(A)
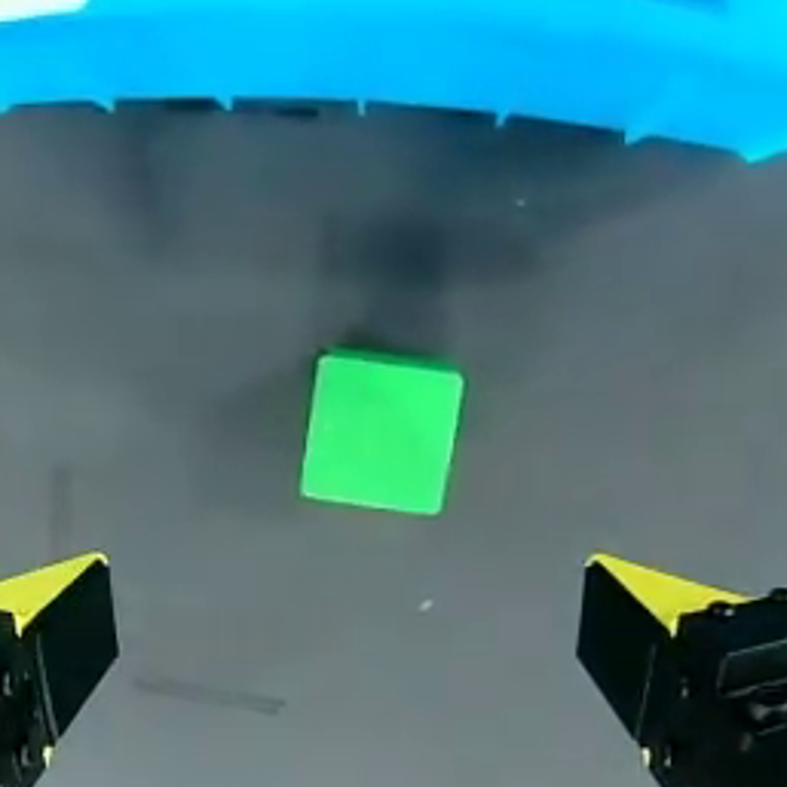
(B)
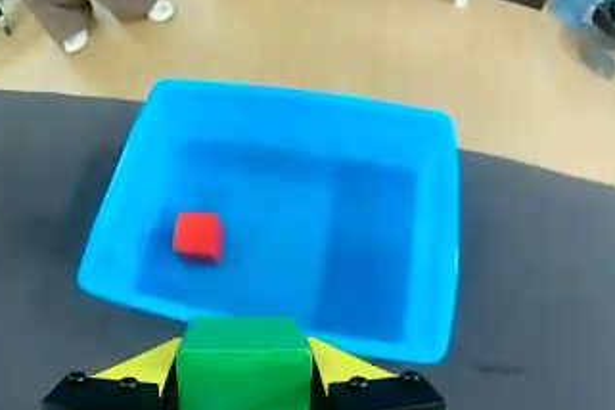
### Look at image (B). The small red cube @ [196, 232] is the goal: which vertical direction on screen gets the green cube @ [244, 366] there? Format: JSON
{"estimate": "up"}

